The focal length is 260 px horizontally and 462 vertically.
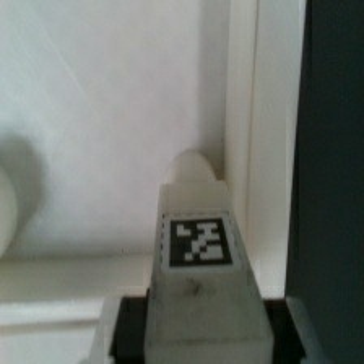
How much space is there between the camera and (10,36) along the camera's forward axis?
0.426 feet

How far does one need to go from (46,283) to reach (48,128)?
47mm

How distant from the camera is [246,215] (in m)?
0.127

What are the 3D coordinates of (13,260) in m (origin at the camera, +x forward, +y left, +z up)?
(0.148, 0.099, -0.027)

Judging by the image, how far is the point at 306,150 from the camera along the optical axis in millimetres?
151

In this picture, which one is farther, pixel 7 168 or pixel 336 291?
pixel 336 291

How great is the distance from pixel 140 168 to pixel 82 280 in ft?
0.152

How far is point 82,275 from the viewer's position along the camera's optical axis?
5.57 inches

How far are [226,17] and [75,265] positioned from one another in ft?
0.373

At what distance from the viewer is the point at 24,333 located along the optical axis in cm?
13.0

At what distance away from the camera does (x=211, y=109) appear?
0.143 metres

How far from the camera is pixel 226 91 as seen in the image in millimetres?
140

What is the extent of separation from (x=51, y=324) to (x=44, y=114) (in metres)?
0.061

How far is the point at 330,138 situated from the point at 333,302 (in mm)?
63

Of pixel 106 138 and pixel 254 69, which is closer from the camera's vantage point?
pixel 254 69

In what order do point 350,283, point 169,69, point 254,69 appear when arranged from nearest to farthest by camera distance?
point 254,69, point 169,69, point 350,283

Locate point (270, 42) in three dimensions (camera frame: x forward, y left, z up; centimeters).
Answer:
(11.3, -3.8, 3.4)

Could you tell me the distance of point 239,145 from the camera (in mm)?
121

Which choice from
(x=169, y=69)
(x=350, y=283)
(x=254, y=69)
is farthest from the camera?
(x=350, y=283)

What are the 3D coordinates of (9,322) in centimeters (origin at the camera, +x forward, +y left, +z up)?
(12.8, 8.8, -4.0)

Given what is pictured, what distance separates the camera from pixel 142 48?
135mm

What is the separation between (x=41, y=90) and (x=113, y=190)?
47 millimetres
